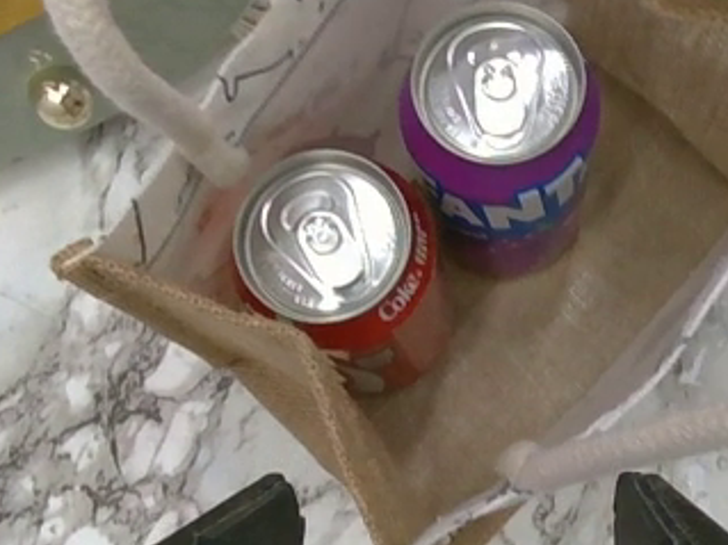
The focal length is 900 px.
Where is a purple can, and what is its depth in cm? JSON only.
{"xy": [498, 99], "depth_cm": 27.5}
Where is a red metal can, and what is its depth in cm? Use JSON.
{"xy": [336, 247], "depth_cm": 26.8}
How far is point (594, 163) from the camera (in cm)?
38.9
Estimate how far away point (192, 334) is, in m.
0.260
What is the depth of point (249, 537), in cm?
11.7
